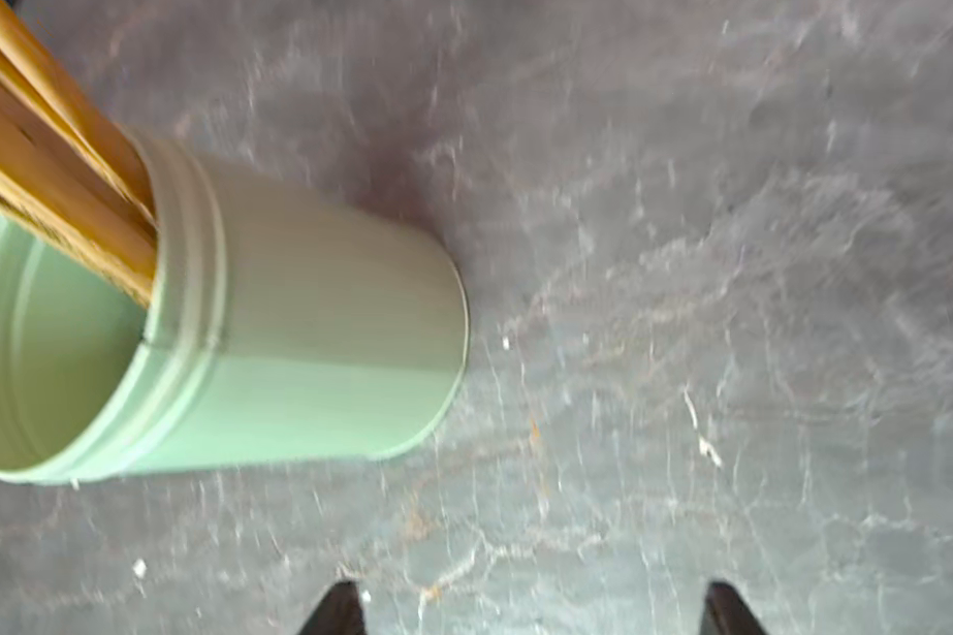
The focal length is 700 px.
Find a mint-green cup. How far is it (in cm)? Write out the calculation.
Location: (291, 352)
Edges: (189, 152), (213, 467)
Apparent span = sqrt((213 - 189)**2 + (467 - 152)**2) = 316 px
Physical span ~ 9.6 cm
Depth = focal length * physical span / apparent span = 700 * 9.6 / 316 = 21.3 cm
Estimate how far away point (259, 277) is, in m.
0.217
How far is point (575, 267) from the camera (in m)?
0.304
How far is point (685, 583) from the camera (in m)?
0.259
